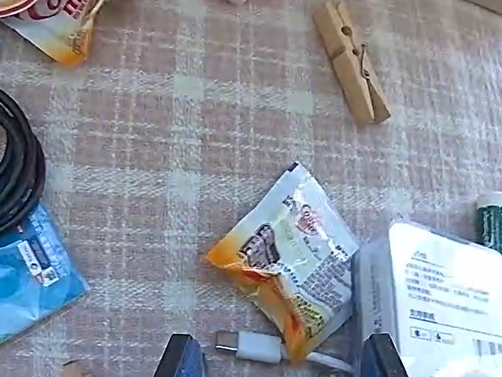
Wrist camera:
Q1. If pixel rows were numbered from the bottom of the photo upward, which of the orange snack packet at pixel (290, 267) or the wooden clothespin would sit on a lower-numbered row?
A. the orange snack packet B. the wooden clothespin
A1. A

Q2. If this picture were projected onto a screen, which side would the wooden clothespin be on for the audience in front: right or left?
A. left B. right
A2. B

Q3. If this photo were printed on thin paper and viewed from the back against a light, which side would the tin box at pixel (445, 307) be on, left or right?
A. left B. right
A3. A

